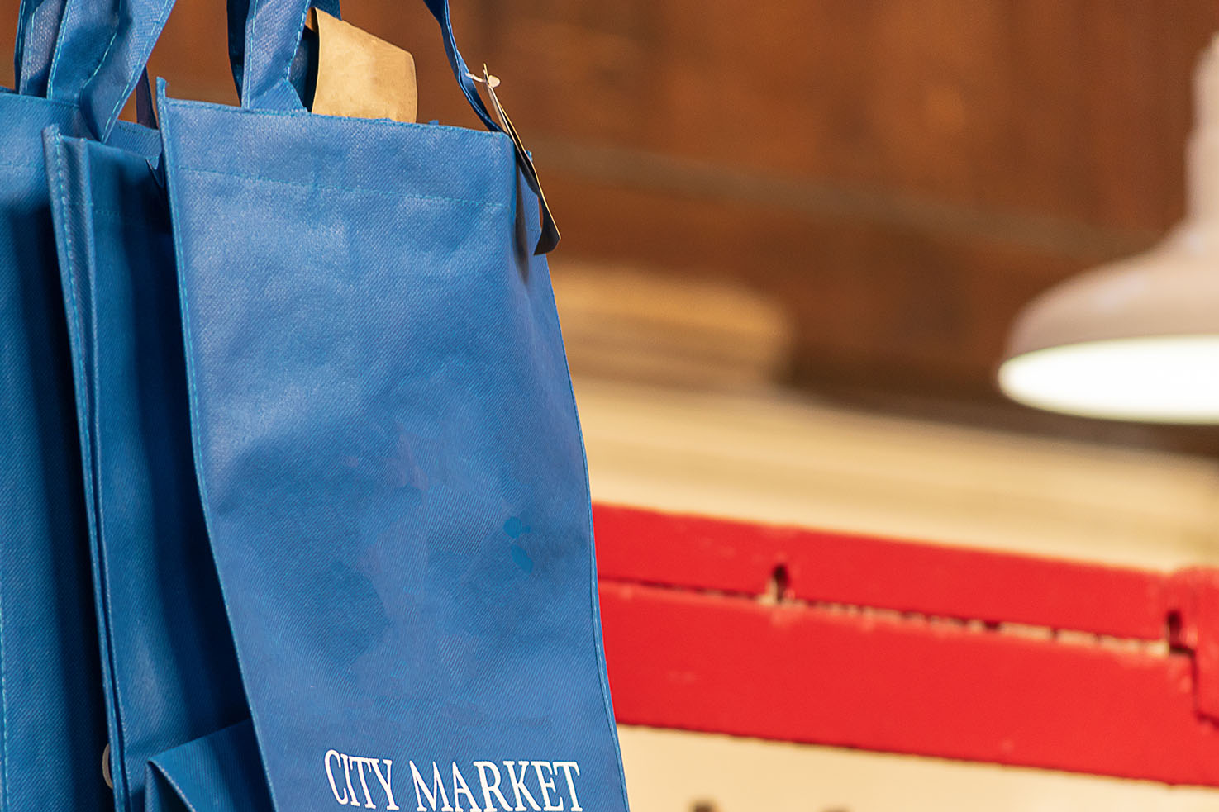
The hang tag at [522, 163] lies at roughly 131.6 cm from the camera.
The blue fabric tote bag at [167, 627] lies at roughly 120.8 cm from the camera.
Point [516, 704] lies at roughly 125.2 cm from the camera.
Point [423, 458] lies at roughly 125.7 cm from the camera.
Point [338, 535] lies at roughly 122.7 cm from the camera.
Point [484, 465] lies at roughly 127.7 cm from the camera.
